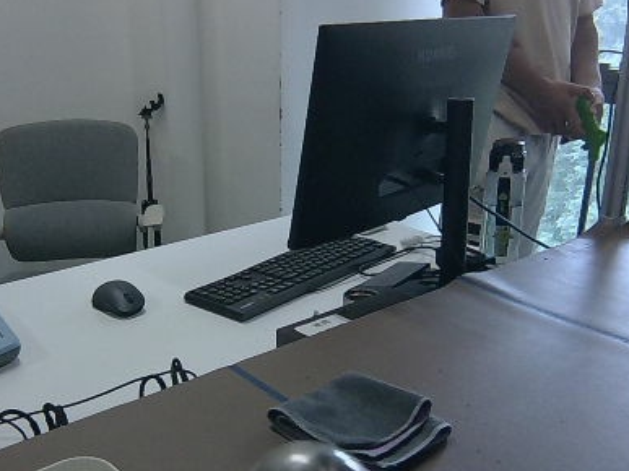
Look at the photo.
Guess how far point (101,124) is from the lens. Answer: ~7.4 ft
Guess how far point (356,453) is from the lens. Answer: ~2.1 ft
Guess how far point (441,228) is from the lens. Answer: ~4.0 ft
Guess how far point (436,122) is from the lens. Answer: ~4.0 ft
Guess how far point (65,247) is from the lens. Answer: ~7.3 ft
Guess how far point (194,341) is from the lens. Answer: ~3.6 ft
Could you work out the distance between point (101,124) and point (441,228)? Answer: ~4.5 ft
